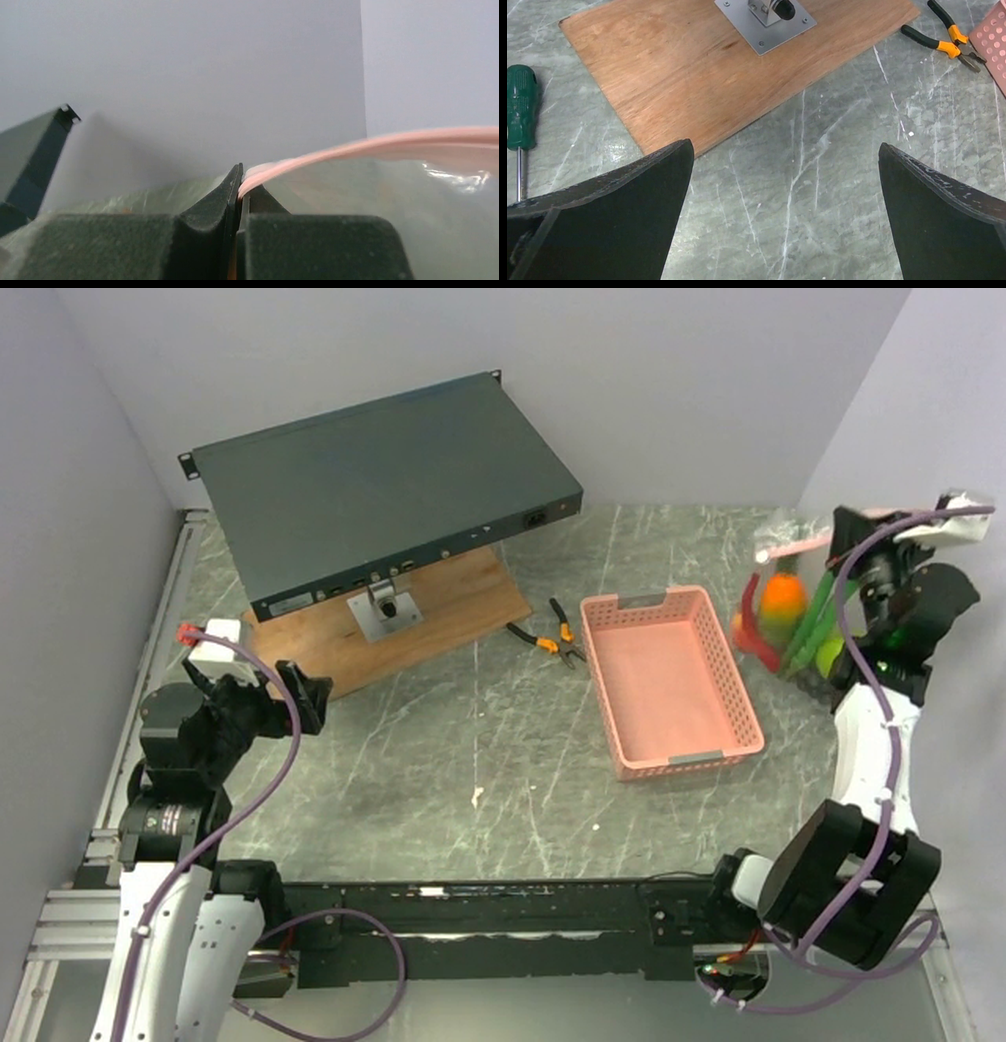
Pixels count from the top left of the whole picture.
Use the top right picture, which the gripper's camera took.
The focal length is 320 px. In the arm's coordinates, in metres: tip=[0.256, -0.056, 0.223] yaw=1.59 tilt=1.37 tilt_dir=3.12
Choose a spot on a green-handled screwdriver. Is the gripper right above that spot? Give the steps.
Green-handled screwdriver: pixel (519, 110)
Where the gripper would land: (745, 219)
Offset right in the image ≈ -0.229 m
Offset up in the image ≈ 0.087 m
Image right, in the arm's axes = (cos(yaw), sin(yaw)) = (cos(1.59), sin(1.59)) = (-0.019, 1.000)
Image up, in the arm's axes = (-sin(yaw), cos(yaw)) = (-1.000, -0.019)
Move = offset right × image right + offset up × image up = -0.229 × (-0.019, 1.000) + 0.087 × (-1.000, -0.019) = (-0.083, -0.231) m
Target = tip + move = (0.256, -0.056) + (-0.083, -0.231) = (0.173, -0.287) m
Length of the move = √((-0.083)² + (-0.231)²) = 0.245 m
Lined up (within 0.02 m)? 0.245 ≥ 0.02, so no
